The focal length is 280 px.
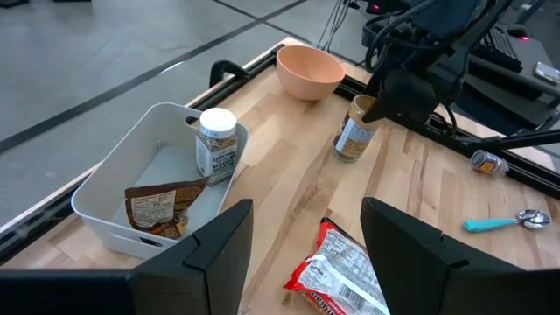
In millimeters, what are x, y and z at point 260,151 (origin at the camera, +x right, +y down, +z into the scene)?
(-38, -15, 491)

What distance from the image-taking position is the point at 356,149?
1.642 ft

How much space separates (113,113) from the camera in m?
1.67

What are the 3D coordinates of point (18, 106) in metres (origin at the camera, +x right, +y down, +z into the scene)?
(-1.462, -0.299, 1.554)

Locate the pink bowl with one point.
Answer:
[308,71]

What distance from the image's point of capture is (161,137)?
426 millimetres

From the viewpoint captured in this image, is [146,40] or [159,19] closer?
[146,40]

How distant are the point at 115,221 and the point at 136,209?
113 millimetres

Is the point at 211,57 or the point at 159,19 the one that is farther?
the point at 159,19

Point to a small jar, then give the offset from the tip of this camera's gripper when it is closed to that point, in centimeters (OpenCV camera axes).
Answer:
[217,143], offset (-9.2, -4.0, 24.6)

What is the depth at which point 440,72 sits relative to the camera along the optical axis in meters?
0.54

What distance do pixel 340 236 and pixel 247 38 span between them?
264.1 centimetres

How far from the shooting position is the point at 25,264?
0.977 ft

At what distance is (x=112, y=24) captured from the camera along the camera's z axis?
2349 mm

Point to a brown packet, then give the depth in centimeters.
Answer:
[162,206], 28.2 centimeters

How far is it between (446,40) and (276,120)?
310 mm

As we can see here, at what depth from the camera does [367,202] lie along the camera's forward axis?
10.0cm

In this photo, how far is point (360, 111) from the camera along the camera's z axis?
0.45 metres

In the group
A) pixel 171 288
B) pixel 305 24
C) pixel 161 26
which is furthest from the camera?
pixel 305 24

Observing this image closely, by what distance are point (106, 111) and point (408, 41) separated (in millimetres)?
1778
